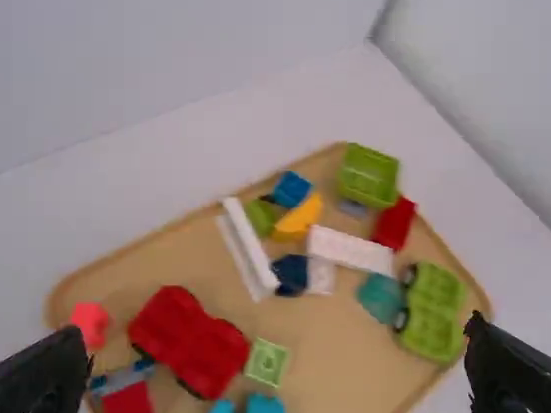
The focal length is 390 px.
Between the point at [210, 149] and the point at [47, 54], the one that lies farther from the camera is the point at [210, 149].
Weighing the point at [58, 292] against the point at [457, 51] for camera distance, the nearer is the point at [58, 292].
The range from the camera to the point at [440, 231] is 46.7cm.
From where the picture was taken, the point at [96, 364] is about 32.4cm away.
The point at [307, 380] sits 35.4cm from the camera.
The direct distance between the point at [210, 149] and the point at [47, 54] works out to 18.5cm.
